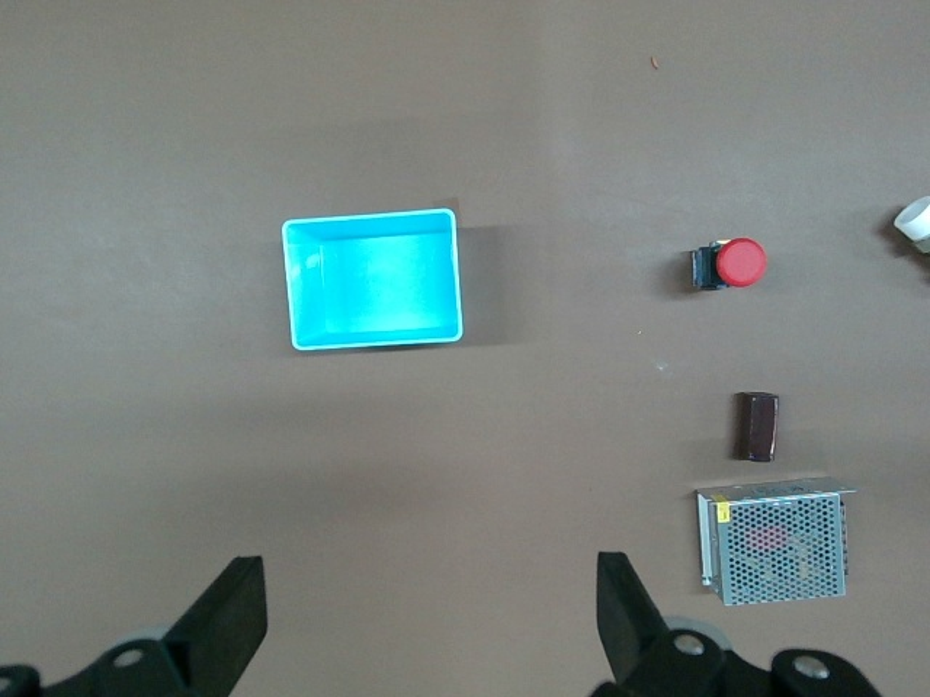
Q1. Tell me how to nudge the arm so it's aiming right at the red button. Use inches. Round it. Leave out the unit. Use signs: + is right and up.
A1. (9, 4)

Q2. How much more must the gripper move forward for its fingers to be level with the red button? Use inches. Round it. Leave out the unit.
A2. 12

